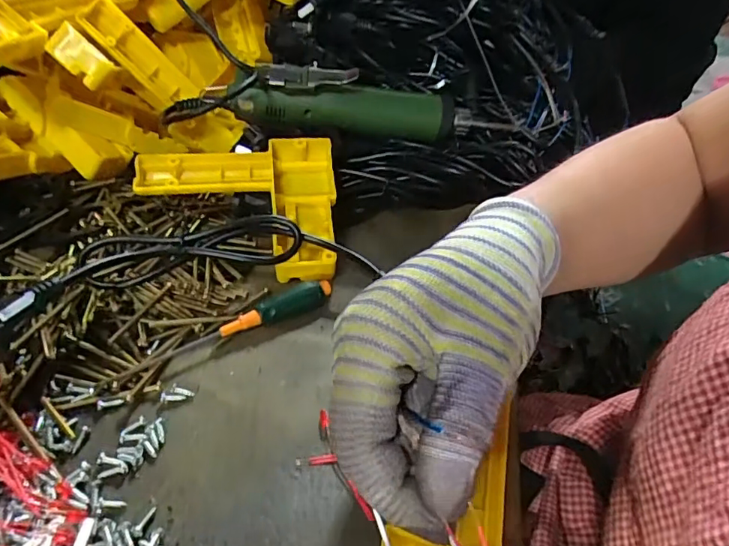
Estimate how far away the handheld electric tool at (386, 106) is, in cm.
43.5
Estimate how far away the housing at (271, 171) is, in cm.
37.2
